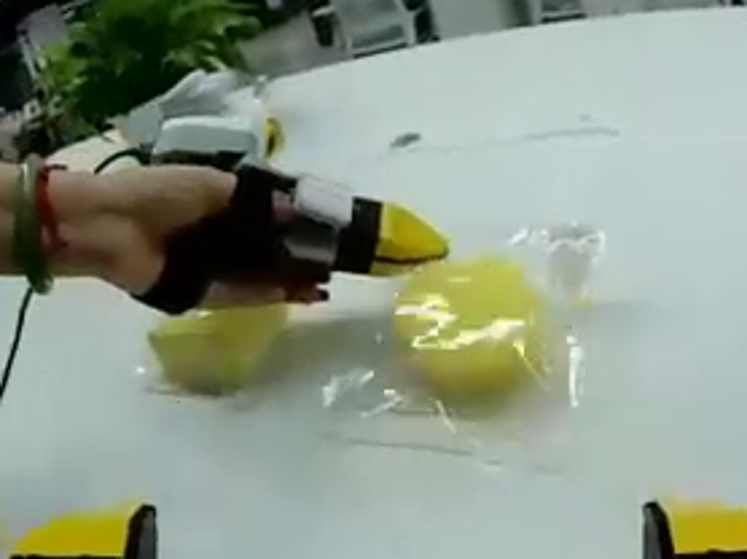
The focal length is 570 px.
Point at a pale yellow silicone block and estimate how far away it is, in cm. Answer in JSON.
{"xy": [468, 318], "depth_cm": 29.2}
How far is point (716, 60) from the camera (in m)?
0.634
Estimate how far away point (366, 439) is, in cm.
29.0
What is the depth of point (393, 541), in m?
0.232
